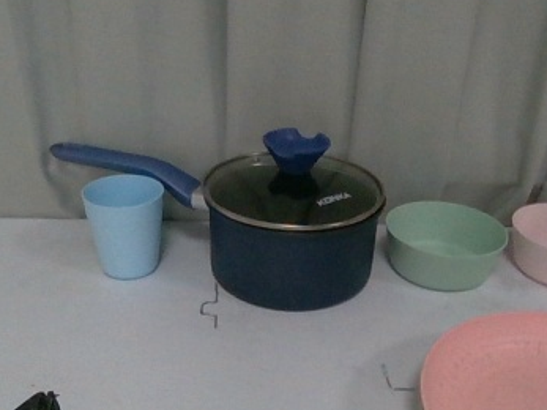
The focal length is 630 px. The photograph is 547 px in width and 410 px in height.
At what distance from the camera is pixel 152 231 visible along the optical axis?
59.0 cm

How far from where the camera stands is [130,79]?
1.987 ft

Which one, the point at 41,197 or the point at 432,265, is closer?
the point at 432,265

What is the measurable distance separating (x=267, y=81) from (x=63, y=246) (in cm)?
27.2

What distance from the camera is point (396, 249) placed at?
628 mm

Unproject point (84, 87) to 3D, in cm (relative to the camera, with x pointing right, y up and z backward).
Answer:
(-18.1, 11.1, -60.6)

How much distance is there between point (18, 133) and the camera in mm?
626

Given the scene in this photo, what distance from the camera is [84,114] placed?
0.62 meters

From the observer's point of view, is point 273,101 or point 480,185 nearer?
point 273,101

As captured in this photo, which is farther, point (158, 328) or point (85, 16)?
point (85, 16)

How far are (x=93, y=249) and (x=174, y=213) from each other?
0.10 m

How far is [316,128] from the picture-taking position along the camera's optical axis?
25.12 inches

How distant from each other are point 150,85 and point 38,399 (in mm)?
546

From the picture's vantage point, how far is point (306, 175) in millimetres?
595

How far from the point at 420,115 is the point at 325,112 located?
91 mm

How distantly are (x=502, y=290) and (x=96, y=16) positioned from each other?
1.517 ft

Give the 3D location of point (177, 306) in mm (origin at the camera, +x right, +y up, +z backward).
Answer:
(-88, -93, -566)

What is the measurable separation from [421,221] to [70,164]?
0.37 meters

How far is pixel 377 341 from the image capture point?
0.53 metres

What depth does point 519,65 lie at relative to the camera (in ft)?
2.04

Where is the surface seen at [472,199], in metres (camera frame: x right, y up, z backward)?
(0.213, 0.005, -0.689)

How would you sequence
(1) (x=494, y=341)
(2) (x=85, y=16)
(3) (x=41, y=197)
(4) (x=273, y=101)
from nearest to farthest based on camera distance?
(1) (x=494, y=341)
(2) (x=85, y=16)
(4) (x=273, y=101)
(3) (x=41, y=197)

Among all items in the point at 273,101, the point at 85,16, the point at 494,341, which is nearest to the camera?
the point at 494,341
